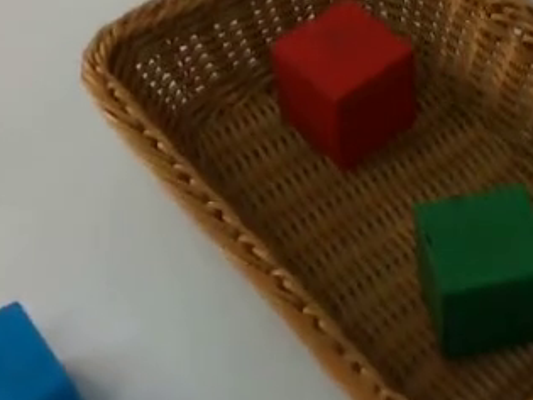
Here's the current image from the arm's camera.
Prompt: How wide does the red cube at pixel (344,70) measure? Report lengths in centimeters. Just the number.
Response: 7.4

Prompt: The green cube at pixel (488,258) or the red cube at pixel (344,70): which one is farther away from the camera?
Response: red cube

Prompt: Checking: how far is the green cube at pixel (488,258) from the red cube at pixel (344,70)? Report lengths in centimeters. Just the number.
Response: 12.5

